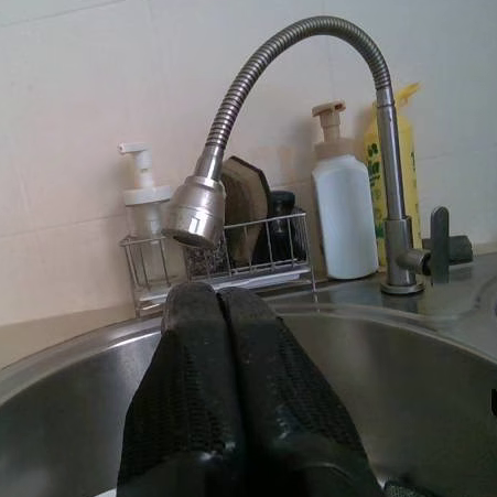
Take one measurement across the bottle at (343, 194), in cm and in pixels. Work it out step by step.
Actual span ≈ 18.4 cm
Edge pixels: (330, 103), (355, 277)
Apparent span = √((355 - 330)² + (277 - 103)²) = 176 px
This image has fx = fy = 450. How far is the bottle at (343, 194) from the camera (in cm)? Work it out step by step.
Distance from the camera = focal length · actual span / apparent span = 450 · 18.4 / 176 = 47.0 cm
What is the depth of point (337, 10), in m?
0.495
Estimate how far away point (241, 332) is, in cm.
7.3
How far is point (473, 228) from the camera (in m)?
0.534
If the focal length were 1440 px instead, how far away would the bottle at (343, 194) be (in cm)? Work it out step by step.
Distance from the camera = focal length · actual span / apparent span = 1440 · 18.4 / 176 = 150.5 cm
